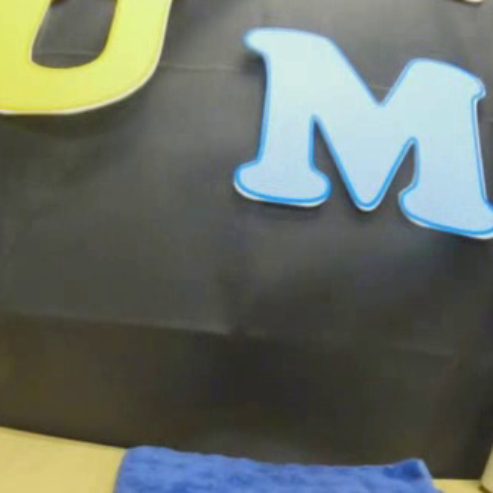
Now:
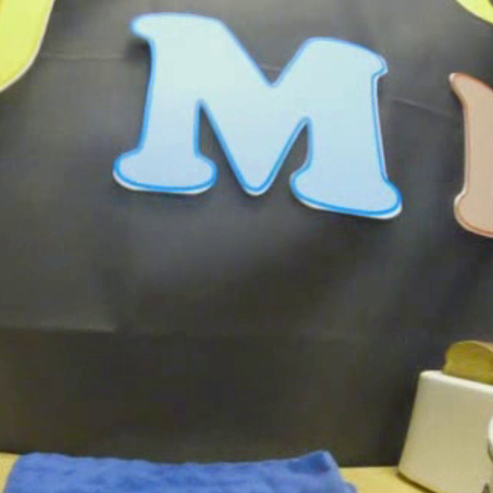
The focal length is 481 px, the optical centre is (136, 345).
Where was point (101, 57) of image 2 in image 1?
[216, 68]
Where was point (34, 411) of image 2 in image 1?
[145, 407]
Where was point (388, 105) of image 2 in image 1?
[487, 127]
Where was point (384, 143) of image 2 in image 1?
[484, 165]
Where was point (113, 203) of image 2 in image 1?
[232, 211]
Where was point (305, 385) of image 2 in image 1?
[403, 396]
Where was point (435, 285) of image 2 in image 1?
out of view
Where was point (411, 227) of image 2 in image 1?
out of view
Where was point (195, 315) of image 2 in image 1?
[306, 323]
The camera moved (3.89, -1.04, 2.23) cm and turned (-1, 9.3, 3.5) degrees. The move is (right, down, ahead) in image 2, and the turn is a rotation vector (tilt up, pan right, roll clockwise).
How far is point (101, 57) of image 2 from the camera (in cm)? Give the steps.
Same point in image 1: (216, 68)
Lens distortion: too large to triangulate
Depth by eye ~ 49.2 cm
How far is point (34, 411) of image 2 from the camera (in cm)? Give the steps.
Same point in image 1: (145, 407)
Lens distortion: too large to triangulate
Depth by eye ~ 51.5 cm
